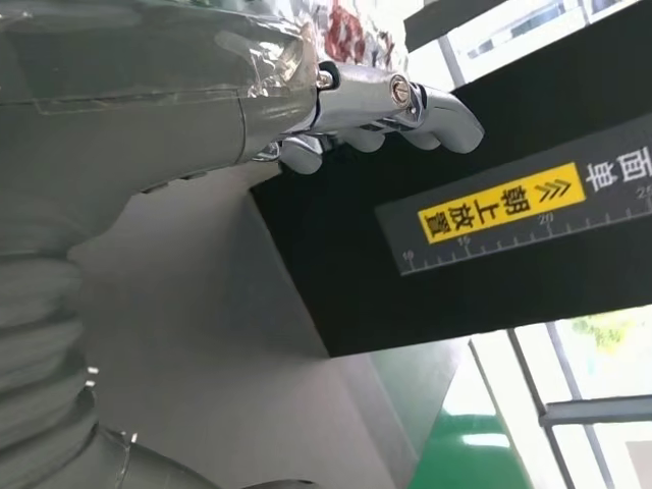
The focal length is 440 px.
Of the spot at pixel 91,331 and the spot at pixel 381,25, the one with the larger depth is the spot at pixel 381,25.
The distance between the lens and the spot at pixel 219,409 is 26 cm.
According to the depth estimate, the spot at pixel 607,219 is 21 cm from the camera.
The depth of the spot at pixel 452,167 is 25 cm.
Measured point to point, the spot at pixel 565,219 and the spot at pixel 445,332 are 11 cm apart.
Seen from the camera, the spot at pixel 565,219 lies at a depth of 23 cm.
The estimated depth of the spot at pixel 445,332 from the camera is 29 cm.
